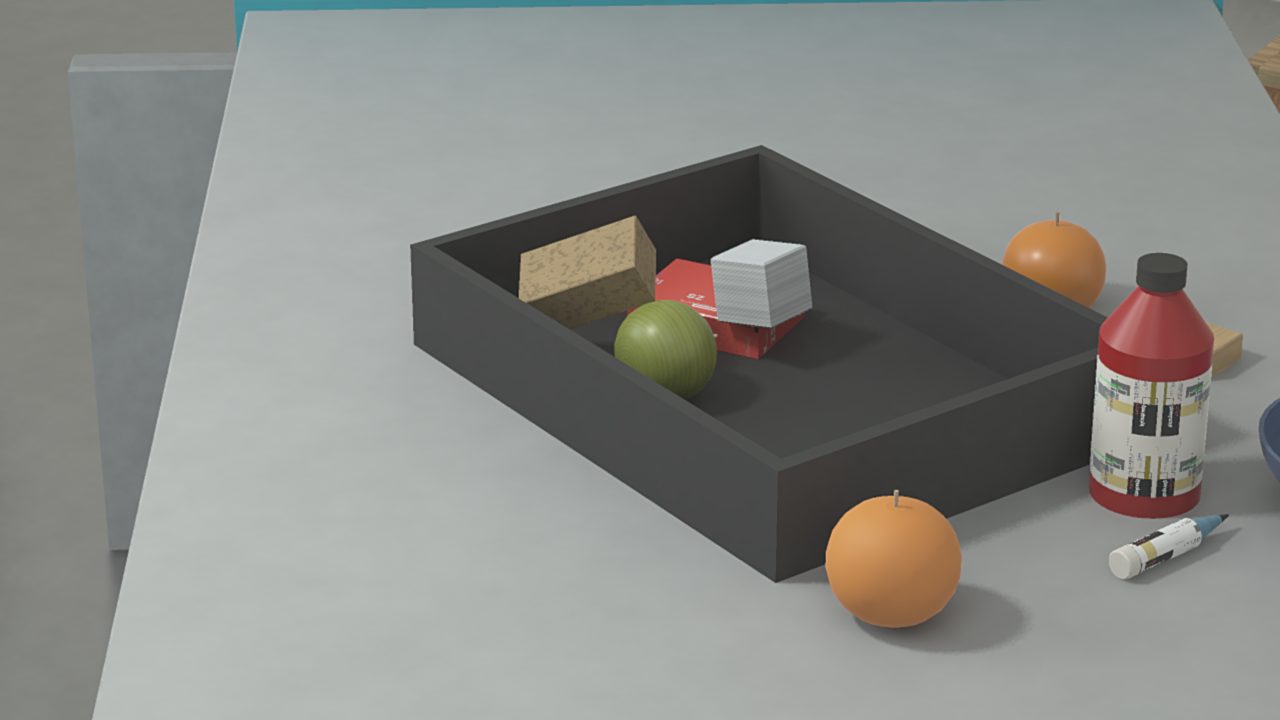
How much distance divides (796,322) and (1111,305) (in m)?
0.226

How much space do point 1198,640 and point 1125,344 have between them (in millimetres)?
194

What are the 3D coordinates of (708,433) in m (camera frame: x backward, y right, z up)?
(-1.883, 0.041, -0.044)

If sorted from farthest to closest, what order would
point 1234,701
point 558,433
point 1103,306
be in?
point 1103,306
point 558,433
point 1234,701

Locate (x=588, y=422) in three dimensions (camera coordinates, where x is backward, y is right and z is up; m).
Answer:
(-1.994, -0.033, -0.040)

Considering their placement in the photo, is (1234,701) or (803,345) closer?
(1234,701)

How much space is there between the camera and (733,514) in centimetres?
188.4

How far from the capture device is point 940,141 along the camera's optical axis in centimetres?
248.5

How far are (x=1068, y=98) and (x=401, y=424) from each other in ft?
2.512

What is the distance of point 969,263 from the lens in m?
2.104

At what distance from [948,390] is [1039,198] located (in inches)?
13.48

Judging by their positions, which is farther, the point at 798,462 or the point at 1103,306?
the point at 1103,306

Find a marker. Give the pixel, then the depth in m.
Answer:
[1161,545], 1.875 m

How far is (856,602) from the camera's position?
1795 millimetres

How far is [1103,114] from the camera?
2.536m

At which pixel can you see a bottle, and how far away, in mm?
[1152, 397], 1900 mm

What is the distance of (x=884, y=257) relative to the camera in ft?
7.148

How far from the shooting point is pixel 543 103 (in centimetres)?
255.9

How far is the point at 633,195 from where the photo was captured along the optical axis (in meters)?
2.212
